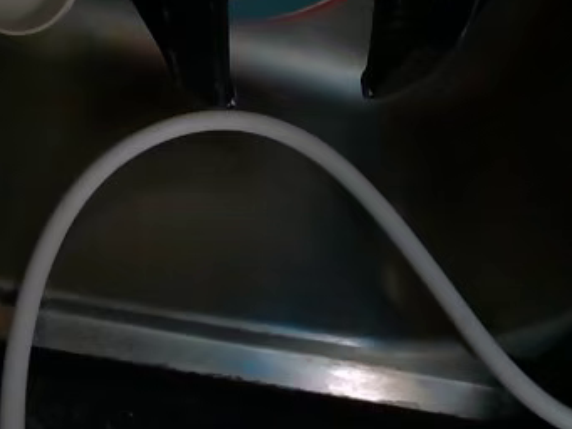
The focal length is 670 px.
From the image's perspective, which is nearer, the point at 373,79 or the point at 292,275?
the point at 373,79

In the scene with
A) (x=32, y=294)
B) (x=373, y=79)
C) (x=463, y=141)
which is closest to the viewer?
(x=373, y=79)

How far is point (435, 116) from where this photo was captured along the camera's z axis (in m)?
0.412

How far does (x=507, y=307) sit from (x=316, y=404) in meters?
0.108

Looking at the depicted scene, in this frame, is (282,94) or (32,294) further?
(282,94)

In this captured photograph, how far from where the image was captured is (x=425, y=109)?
0.417 meters

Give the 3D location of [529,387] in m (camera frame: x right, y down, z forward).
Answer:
(0.114, 0.081, 0.324)

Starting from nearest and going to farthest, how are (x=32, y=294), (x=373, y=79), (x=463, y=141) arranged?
1. (x=373, y=79)
2. (x=32, y=294)
3. (x=463, y=141)

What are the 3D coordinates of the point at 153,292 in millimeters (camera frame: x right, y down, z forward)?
(-68, 40, 340)

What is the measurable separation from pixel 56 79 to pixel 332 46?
173 millimetres

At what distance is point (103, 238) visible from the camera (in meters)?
0.347

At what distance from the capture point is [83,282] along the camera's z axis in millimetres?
331

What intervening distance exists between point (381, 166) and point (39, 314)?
0.675ft

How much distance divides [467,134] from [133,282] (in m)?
0.207

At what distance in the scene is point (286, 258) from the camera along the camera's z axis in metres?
0.366

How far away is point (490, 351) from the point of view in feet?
1.064

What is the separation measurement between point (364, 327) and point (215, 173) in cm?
12.2

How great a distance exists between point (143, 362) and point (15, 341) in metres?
0.063

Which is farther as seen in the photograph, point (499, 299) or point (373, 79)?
point (499, 299)

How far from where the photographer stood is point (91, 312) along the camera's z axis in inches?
12.90

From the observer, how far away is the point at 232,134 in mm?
405

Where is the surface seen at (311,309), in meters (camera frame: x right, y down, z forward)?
(0.013, 0.049, 0.352)

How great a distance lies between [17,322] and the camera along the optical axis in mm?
306
